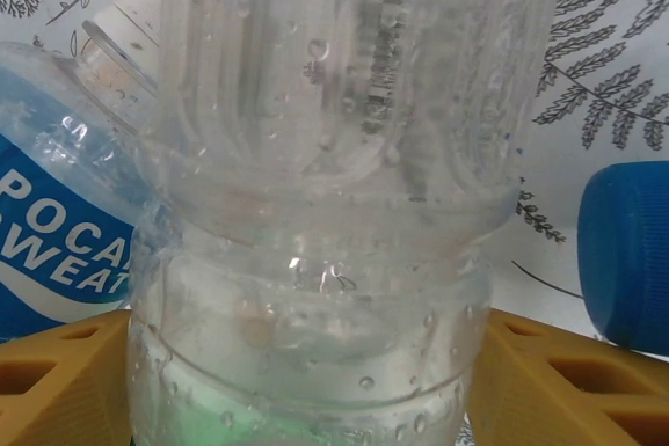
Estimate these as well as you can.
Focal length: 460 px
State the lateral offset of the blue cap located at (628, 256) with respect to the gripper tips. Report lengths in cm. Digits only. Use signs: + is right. +4.8
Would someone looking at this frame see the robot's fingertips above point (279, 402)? yes
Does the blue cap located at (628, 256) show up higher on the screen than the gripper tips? yes
